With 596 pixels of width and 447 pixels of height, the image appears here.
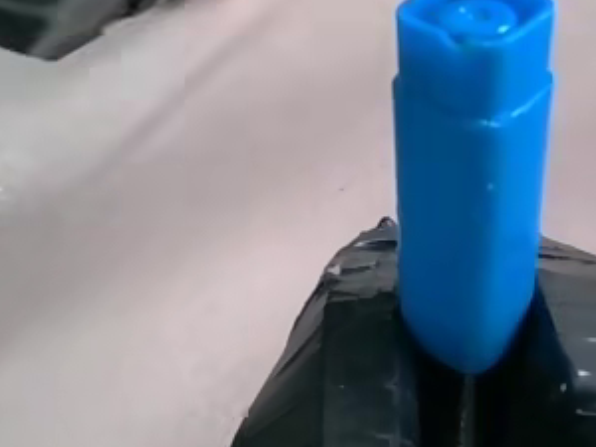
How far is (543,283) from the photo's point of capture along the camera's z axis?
0.226ft

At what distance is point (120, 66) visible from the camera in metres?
0.309

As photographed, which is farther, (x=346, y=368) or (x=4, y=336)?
(x=4, y=336)

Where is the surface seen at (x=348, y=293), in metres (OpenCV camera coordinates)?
(0.005, 0.006, 0.073)

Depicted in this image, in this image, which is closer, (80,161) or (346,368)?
(346,368)

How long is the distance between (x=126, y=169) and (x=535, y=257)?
8.85 inches

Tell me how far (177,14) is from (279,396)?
0.878 feet

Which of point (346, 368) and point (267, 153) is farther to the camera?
point (267, 153)

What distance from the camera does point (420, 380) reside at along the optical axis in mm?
71

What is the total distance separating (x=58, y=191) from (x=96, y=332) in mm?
66

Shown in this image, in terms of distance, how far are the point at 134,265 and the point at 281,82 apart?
7.7 cm

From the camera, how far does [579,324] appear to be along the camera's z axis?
64mm

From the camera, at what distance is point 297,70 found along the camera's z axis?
0.865ft

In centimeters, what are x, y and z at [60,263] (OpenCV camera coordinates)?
(-7.7, 1.3, 26.6)

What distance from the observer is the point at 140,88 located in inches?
11.65

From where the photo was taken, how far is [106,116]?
0.297m

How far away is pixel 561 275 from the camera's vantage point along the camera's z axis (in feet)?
0.229

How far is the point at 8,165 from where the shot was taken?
0.306 meters

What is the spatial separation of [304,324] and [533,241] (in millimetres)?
22

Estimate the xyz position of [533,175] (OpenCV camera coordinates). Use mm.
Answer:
(19, -4, 61)

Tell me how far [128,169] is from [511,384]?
220 mm
